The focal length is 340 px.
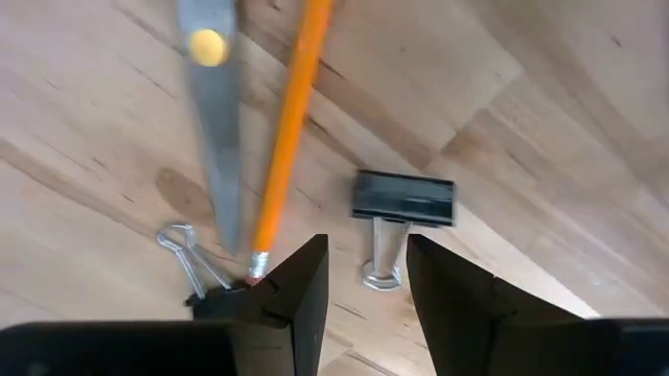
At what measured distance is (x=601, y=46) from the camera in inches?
3.67

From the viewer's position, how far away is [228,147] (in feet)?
0.38

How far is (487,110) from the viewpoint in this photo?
0.10 m

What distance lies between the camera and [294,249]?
137mm

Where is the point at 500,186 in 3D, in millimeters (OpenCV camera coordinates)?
(55, -1, 117)

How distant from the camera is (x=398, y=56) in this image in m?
0.10

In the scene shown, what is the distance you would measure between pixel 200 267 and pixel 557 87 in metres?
0.15

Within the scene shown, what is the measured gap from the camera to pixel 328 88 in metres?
0.10

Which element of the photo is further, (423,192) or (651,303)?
(651,303)

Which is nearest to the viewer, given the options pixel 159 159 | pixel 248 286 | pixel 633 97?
pixel 633 97

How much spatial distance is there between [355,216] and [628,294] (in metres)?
0.12

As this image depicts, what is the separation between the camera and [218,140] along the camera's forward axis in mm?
115

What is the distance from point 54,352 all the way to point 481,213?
0.390 feet

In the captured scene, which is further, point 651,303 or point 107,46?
point 651,303

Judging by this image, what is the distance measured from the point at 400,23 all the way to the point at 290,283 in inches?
2.96

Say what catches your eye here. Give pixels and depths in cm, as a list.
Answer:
- orange pencil (293, 124): 10.8 cm
- small black clip (402, 198): 11.6 cm

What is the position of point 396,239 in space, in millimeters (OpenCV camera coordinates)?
(21, 19, 131)

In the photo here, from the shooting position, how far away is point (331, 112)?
0.11 m
